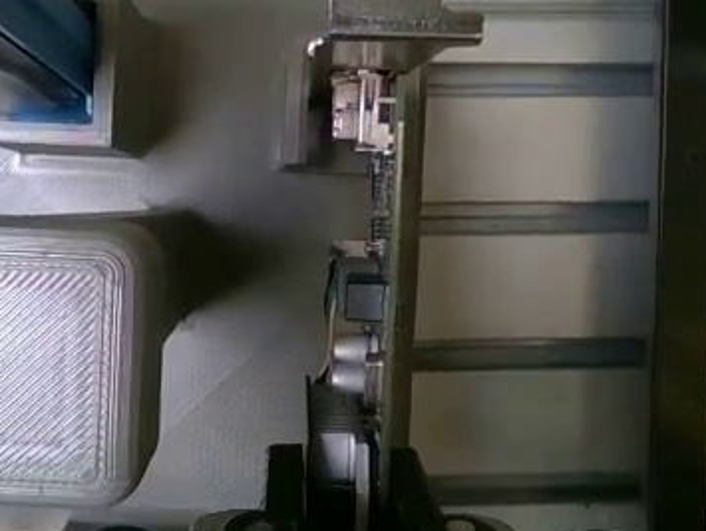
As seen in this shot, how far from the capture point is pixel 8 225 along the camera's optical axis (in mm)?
74

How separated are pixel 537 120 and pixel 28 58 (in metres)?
0.143

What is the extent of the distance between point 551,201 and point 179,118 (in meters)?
0.108

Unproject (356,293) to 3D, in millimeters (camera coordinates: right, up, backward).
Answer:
(1, -5, -148)

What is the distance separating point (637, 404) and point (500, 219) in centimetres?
6.6

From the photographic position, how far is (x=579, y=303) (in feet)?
0.758

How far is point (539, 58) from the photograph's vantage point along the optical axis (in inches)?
8.89

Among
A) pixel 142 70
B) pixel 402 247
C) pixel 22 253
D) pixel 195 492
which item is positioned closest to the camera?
pixel 22 253

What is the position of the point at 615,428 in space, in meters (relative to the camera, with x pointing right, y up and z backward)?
(0.075, -0.047, -0.234)

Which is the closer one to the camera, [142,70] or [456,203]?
[142,70]

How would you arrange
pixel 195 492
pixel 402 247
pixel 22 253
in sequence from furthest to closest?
pixel 195 492 → pixel 402 247 → pixel 22 253

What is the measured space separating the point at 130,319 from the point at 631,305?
18.7cm

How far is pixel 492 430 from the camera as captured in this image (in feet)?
0.758

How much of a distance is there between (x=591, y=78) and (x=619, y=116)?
13mm

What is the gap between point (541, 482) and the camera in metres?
0.233

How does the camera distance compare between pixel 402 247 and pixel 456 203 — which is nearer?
pixel 402 247

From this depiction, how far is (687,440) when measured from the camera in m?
0.220

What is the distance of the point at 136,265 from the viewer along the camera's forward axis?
0.249ft

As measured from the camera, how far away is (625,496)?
0.235 metres

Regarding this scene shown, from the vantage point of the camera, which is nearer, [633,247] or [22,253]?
[22,253]

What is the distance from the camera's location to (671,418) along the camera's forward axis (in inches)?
8.65

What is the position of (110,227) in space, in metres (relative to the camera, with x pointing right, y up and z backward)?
(-0.025, 0.004, -0.078)

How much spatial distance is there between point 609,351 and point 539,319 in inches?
0.87
